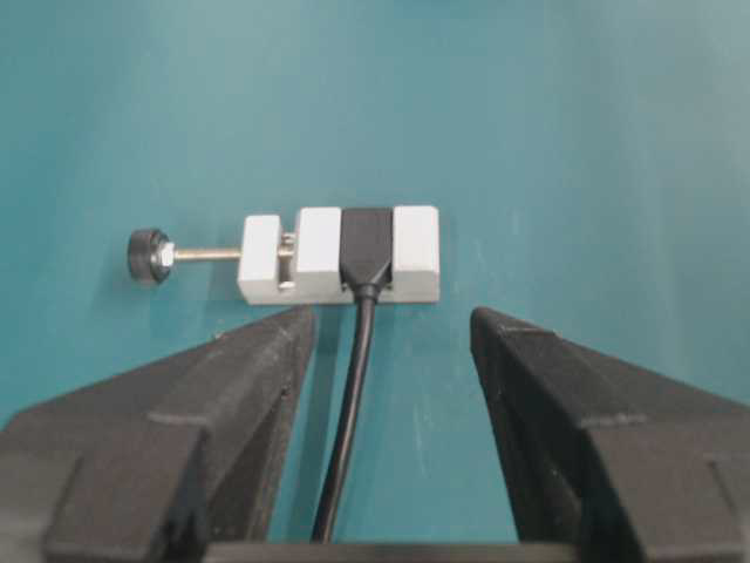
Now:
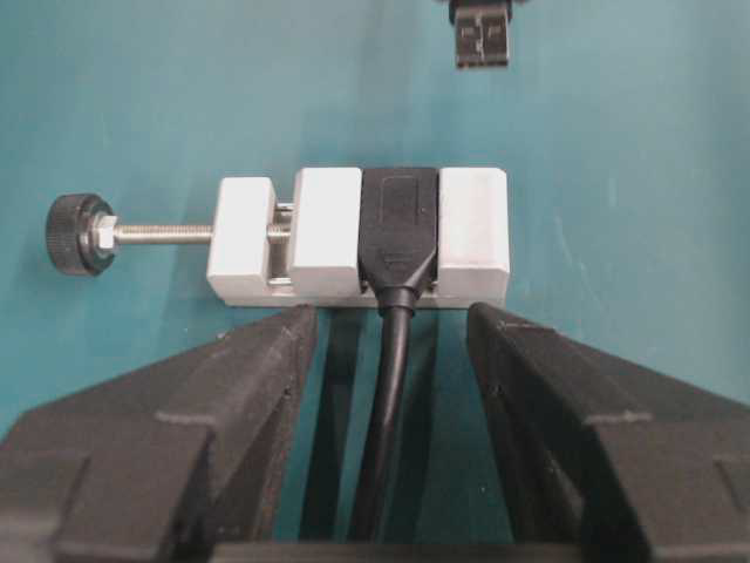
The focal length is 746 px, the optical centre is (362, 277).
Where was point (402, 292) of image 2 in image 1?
[369, 287]
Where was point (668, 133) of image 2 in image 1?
[554, 182]
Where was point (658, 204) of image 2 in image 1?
[546, 231]
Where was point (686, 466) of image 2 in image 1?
on the gripper
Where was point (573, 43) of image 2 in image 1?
[490, 122]
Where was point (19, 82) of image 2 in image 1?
[91, 154]
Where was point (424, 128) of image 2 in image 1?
[385, 182]
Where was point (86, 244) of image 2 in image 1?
[154, 263]
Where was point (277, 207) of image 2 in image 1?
[283, 236]
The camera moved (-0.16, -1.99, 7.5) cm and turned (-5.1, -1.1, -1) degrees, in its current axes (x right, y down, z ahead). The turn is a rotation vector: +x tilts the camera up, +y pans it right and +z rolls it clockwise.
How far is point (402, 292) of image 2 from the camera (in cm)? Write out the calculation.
In image 1: (369, 287)
Lens distortion: small
With the camera's turn undone = (369, 287) rotated by (5.1, 1.1, 1) degrees = (384, 221)
Parallax in y = 221 - 292 = -71 px
Pixels from centre = 221 - 277 = -56 px
Depth = (focal length * move down - pixels from centre * move ahead) / parallax = (746 * (-1.99) - (-56) * 7.5) / (-71) = (-1484.54 - (-420)) / (-71) = -1064.54 / (-71) = 15.0 cm
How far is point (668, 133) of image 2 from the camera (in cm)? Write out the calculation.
In image 1: (554, 182)
Lens distortion: small
With the camera's turn undone = (554, 182) rotated by (5.1, 1.1, 1) degrees = (575, 116)
Parallax in x = 575 - 668 = -93 px
Pixels from centre = 575 - 362 = 213 px
Depth = (focal length * move right - pixels from centre * move ahead) / parallax = (746 * (-0.16) - 213 * 7.5) / (-93) = (-119.36 - 1597.5) / (-93) = -1716.86 / (-93) = 18.5 cm
